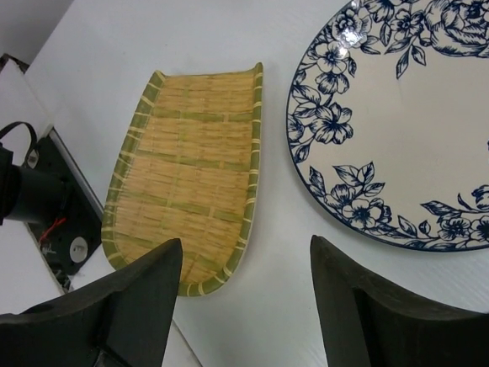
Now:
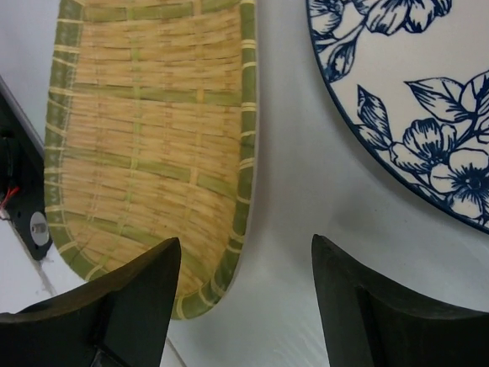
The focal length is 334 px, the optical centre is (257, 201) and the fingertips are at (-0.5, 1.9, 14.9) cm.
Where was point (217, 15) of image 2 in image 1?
[238, 123]
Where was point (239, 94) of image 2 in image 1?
[248, 165]
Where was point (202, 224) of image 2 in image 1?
[216, 240]
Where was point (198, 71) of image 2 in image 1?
[221, 151]
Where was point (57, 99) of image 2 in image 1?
[124, 158]
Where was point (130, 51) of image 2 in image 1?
[178, 135]
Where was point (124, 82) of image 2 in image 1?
[170, 152]
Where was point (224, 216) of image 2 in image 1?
[232, 233]
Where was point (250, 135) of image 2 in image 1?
[253, 186]
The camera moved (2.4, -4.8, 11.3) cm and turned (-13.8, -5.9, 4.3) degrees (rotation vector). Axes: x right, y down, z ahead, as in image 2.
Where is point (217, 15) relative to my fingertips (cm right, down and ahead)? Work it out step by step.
Match in image 1: (238, 123)
Lens distortion: small
Without the rotation = (238, 123) rotated by (13.8, 5.9, -4.3) degrees = (263, 32)
Parallax in x = 263 - 217 = 46 px
Pixels from centre = 263 - 257 = 6 px
Depth = (focal length · move right - pixels from centre · move ahead) / parallax = (334 · 2.4 - 6 · 11.3) / 46 = (801.6 - 67.8) / 46 = 733.8 / 46 = 16.0 cm
Right of the camera = (x - centre x) · depth / focal length = (217 - 257) · 16.0 / 334 = -1.9 cm
Down from the camera = (y - centre y) · depth / focal length = (15 - 201) · 16.0 / 334 = -8.9 cm
From the fingertips = (right, down, depth) - fingertips = (-1.9, -8.9, 16.0) - (-0.5, 1.9, 14.9) = (-1.4, -10.8, 1.1) cm
Between the fingers? no
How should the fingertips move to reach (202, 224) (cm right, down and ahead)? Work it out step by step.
Match in image 1: (216, 240)
Lens distortion: small
Without the rotation = (216, 240) rotated by (13.8, 5.9, -4.3) degrees = (251, 161)
Parallax in y = 161 - 224 = -63 px
Pixels from centre = 161 - 201 = -40 px
Depth = (focal length · move down - pixels from centre · move ahead) / parallax = (334 · (-4.8) - (-40) · 11.3) / (-63) = (-1603.2 - (-452)) / (-63) = -1151.2 / (-63) = 18.3 cm
Right of the camera = (x - centre x) · depth / focal length = (202 - 257) · 18.3 / 334 = -3.0 cm
Down from the camera = (y - centre y) · depth / focal length = (224 - 201) · 18.3 / 334 = 1.3 cm
From the fingertips = (right, down, depth) - fingertips = (-3.0, 1.3, 18.3) - (-0.5, 1.9, 14.9) = (-2.5, -0.6, 3.4) cm
Between the fingers? no
